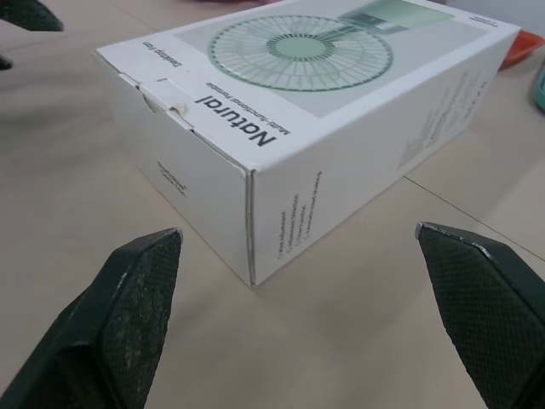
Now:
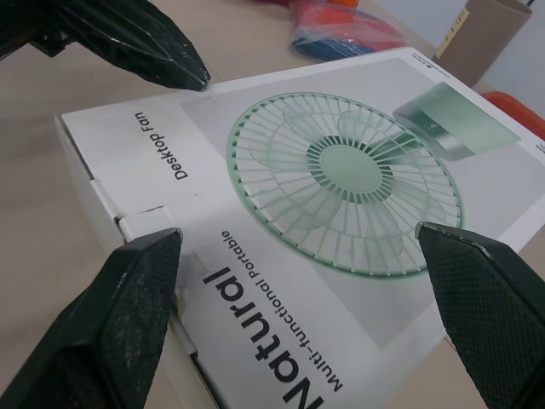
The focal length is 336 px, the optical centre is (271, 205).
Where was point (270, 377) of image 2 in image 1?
[240, 132]
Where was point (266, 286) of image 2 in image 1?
[237, 100]
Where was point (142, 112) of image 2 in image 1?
[147, 41]
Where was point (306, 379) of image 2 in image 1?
[264, 131]
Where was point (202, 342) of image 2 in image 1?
[196, 123]
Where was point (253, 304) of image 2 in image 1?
[228, 108]
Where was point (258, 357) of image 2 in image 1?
[232, 126]
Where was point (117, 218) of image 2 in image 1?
[137, 86]
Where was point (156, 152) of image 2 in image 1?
[159, 57]
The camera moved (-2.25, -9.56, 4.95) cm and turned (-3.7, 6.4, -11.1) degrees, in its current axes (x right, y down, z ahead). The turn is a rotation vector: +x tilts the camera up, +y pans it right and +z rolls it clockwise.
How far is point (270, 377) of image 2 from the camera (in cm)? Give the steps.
Match in image 1: (240, 132)
Lens distortion: small
With the camera's turn undone = (240, 132) rotated by (3.7, -6.4, 11.1) degrees = (218, 99)
Parallax in y = 99 - 377 = -278 px
Pixels from centre = 99 - 205 = -106 px
Depth = (focal length * move down - pixels from centre * move ahead) / parallax = (336 * (-9.56) - (-106) * 4.95) / (-278) = (-3212.16 - (-524.7)) / (-278) = -2687.46 / (-278) = 9.7 cm
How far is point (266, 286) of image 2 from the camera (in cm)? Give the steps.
Match in image 1: (237, 100)
Lens distortion: small
With the camera's turn undone = (237, 100) rotated by (3.7, -6.4, 11.1) degrees = (221, 66)
Parallax in y = 66 - 286 = -220 px
Pixels from centre = 66 - 205 = -139 px
Depth = (focal length * move down - pixels from centre * move ahead) / parallax = (336 * (-9.56) - (-139) * 4.95) / (-220) = (-3212.16 - (-688.05)) / (-220) = -2524.11 / (-220) = 11.5 cm
